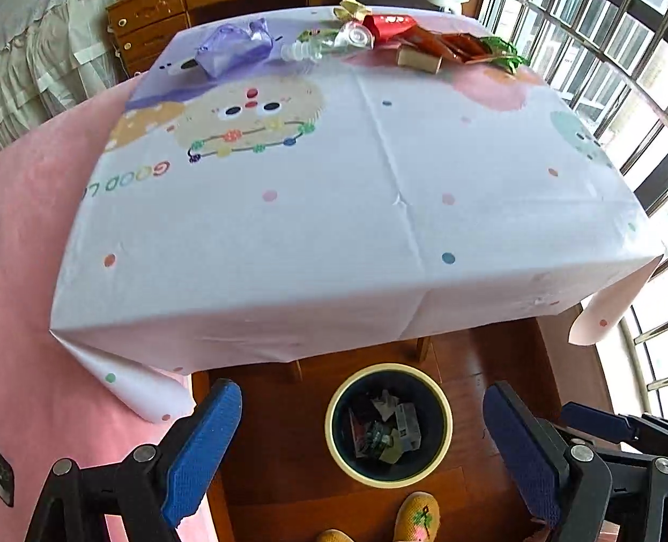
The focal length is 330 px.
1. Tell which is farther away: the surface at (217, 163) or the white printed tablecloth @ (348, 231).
the surface at (217, 163)
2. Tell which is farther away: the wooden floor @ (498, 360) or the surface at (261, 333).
the wooden floor @ (498, 360)
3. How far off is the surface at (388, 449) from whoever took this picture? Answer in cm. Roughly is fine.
about 73 cm
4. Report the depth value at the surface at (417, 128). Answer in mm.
about 387 mm
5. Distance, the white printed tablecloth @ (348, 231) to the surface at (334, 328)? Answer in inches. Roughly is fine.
about 4 in
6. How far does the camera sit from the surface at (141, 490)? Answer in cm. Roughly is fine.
about 6 cm
